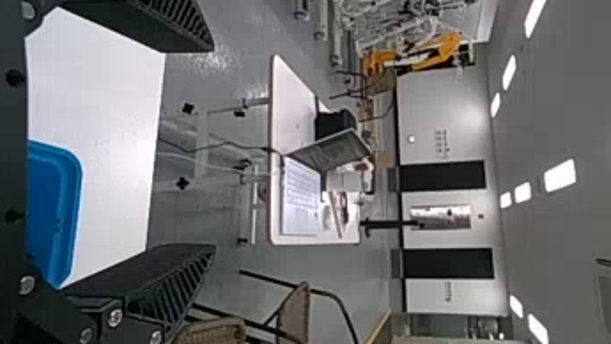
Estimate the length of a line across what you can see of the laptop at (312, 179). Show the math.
Real size ~ 34.4 cm
Opposite edges: (281, 228), (342, 132)
Size in pixels = sqrt((342 - 281)**2 + (228 - 132)**2) = 114 px
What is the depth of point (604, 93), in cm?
362.0
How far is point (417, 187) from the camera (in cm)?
878.0
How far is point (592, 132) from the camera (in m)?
3.952
